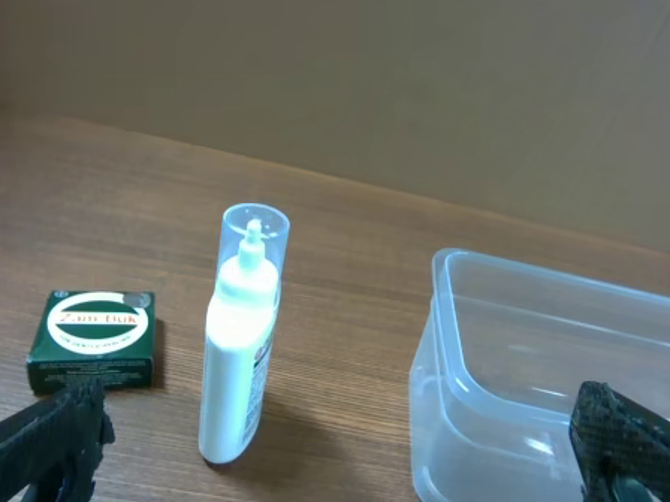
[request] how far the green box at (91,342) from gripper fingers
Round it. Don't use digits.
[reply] Twenty-three centimetres
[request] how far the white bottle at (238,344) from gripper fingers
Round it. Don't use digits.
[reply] Twelve centimetres
